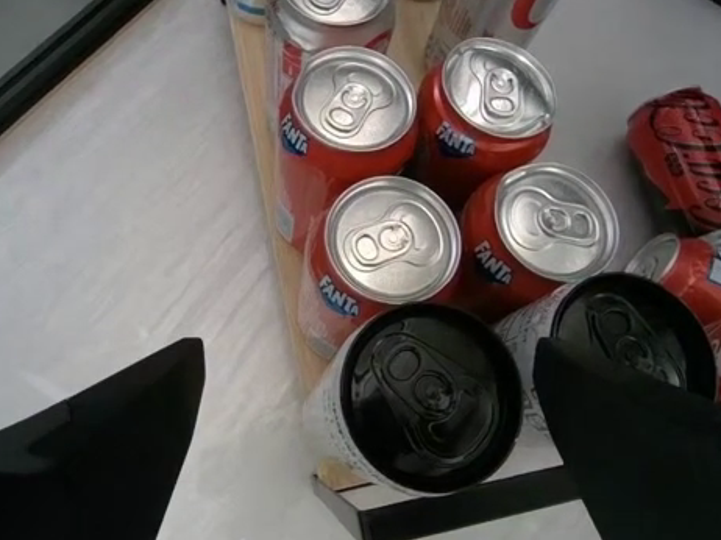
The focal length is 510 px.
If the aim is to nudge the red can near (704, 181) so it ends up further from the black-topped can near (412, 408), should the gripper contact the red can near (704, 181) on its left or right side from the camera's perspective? left
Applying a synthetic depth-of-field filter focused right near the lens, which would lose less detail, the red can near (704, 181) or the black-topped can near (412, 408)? the black-topped can
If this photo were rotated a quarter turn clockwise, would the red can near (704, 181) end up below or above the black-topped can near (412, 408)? below
